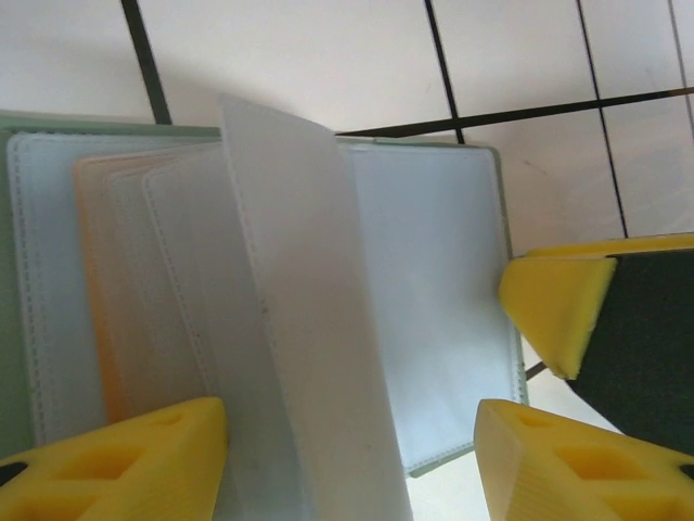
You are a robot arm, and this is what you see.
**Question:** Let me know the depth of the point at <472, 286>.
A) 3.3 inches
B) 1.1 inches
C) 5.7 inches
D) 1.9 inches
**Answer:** C

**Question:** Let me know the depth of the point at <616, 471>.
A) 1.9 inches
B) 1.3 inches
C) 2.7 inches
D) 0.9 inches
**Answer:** C

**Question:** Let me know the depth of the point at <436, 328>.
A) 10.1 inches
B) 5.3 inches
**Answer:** B

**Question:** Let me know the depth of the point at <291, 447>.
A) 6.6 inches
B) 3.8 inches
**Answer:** B

